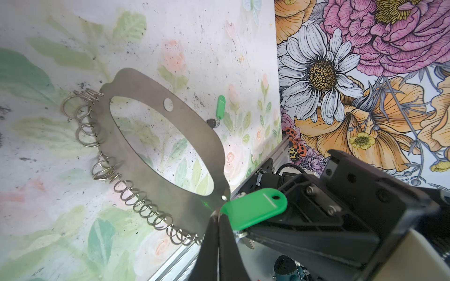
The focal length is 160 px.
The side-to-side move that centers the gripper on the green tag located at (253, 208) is 2 cm right.
